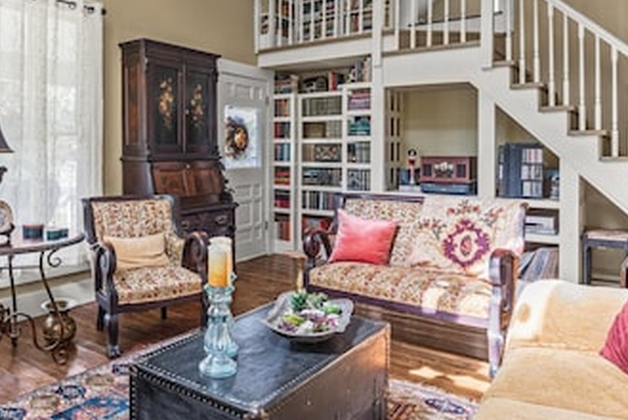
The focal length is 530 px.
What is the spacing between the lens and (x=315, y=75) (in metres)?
6.49

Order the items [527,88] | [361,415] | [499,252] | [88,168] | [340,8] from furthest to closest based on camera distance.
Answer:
[340,8] → [527,88] → [88,168] → [499,252] → [361,415]

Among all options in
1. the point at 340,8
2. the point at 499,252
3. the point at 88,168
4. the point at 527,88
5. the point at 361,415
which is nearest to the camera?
the point at 361,415

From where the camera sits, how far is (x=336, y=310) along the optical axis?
237cm

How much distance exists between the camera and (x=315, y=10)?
582 centimetres

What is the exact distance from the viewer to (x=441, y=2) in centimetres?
642

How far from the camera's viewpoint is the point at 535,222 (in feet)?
16.9

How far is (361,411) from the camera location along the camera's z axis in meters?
2.21

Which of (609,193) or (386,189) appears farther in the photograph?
(386,189)

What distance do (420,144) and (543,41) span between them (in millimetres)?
1585

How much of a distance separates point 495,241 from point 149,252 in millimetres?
2199

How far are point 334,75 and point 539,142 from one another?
87.1 inches

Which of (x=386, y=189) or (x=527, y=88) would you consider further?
(x=386, y=189)

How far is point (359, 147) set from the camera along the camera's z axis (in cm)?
594

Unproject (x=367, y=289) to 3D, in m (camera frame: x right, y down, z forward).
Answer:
(0.30, 0.47, 3.48)

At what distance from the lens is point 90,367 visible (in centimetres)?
293

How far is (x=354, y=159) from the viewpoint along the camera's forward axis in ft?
19.6

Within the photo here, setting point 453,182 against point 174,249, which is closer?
point 174,249

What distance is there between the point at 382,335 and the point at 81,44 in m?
3.04

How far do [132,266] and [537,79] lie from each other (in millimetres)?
3492

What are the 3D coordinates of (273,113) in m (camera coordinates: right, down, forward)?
(-0.50, -1.16, 6.34)

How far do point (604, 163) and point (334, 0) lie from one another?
2852mm

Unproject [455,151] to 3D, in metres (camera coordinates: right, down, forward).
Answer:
(1.46, -0.66, 6.16)
